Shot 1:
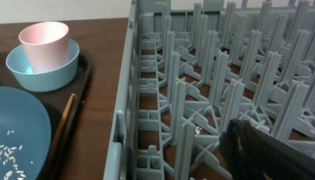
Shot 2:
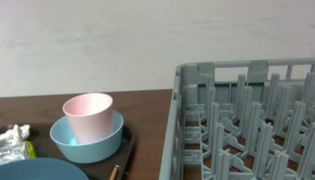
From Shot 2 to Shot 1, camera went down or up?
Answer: down
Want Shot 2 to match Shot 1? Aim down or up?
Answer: down
